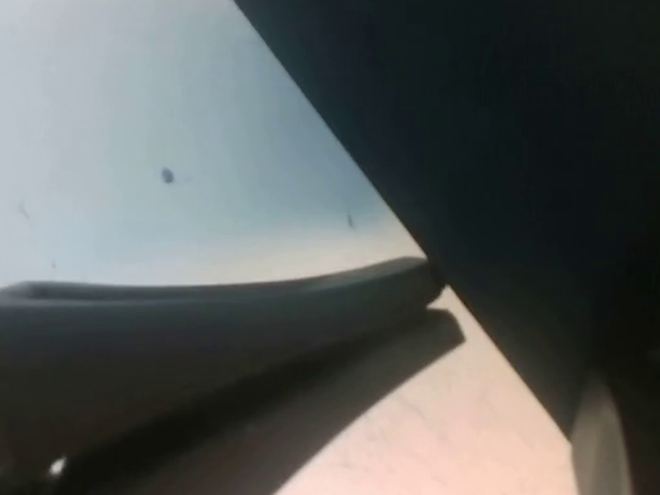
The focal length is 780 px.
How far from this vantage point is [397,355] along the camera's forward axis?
12.5 centimetres

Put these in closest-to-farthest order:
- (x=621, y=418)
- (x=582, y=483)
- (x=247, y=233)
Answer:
1. (x=621, y=418)
2. (x=582, y=483)
3. (x=247, y=233)

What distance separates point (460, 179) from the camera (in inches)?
6.00

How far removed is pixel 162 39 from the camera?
0.584 ft

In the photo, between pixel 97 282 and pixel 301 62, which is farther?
pixel 97 282

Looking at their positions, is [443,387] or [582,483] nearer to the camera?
[582,483]

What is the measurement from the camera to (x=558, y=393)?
0.159 meters

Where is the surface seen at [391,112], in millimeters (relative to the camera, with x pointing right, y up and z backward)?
(12, 27, -156)

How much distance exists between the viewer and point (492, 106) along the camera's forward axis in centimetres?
14.4

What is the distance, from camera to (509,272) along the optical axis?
0.153 metres

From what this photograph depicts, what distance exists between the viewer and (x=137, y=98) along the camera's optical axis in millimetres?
185

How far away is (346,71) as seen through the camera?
15.8 centimetres

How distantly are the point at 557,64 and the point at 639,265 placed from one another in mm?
38

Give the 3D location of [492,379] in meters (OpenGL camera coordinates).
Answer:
(0.035, -0.028, -0.168)

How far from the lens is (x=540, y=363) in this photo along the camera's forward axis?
157mm

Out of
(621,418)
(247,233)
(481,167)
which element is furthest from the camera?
(247,233)

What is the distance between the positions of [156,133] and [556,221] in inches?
3.71

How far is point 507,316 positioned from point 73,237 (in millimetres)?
112

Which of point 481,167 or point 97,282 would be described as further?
point 97,282

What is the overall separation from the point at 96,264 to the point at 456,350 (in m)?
0.095

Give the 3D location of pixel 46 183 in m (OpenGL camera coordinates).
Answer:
(-0.072, 0.016, -0.202)

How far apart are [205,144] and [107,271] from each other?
0.151 ft

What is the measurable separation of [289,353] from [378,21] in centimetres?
7.2
